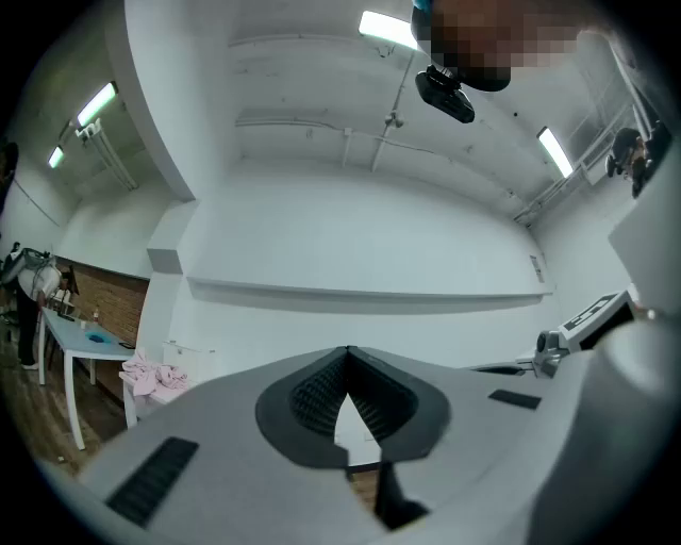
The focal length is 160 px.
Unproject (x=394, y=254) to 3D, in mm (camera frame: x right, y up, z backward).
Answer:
(433, 122, -1329)

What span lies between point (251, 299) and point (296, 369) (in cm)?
128.9

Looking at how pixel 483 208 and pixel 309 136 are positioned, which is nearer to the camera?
pixel 309 136

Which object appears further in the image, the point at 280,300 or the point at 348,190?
the point at 348,190

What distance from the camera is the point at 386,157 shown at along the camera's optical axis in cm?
164.9

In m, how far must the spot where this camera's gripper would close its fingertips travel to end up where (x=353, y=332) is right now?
1.145

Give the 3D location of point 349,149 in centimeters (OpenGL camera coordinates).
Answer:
(7.1, 137.2, -159.0)

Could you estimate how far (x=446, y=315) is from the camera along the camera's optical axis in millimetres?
1328

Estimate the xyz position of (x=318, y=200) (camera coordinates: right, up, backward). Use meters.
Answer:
(-0.234, 0.652, -1.446)

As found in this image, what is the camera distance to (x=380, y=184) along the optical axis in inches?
67.12

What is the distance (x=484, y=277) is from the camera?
143.7 centimetres

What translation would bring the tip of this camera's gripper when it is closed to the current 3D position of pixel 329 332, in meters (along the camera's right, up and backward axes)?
(-0.112, -0.419, -1.036)

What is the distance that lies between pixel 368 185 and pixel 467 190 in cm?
162.7

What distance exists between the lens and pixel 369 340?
1.162 metres

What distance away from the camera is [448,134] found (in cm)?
134.4

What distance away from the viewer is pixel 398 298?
1.330m

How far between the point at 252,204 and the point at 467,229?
7.983 feet

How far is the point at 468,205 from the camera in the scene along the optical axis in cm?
194.0

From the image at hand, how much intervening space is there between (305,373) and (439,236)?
1.832 m

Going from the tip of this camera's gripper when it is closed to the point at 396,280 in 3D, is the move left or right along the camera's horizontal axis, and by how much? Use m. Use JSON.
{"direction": "right", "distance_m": 0.412}

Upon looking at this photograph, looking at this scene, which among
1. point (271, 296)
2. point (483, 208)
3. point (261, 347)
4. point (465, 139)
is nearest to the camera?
point (261, 347)

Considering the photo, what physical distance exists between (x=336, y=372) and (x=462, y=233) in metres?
2.154

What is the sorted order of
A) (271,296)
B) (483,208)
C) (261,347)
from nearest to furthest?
(261,347), (271,296), (483,208)

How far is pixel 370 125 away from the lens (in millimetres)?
1327

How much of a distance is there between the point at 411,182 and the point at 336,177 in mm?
985

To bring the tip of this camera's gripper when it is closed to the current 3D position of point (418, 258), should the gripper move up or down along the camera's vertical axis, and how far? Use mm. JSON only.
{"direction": "up", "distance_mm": 153}

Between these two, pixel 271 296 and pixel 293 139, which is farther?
pixel 293 139
